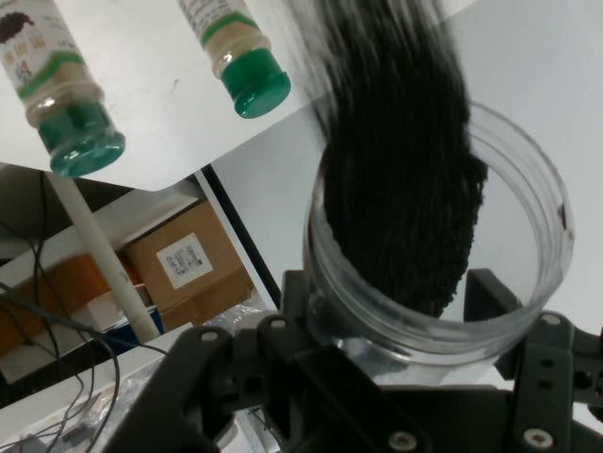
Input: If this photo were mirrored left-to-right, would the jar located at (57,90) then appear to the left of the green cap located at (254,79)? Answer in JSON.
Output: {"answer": "no"}
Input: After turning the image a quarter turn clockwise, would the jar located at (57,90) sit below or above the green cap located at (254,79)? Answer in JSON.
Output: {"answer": "above"}
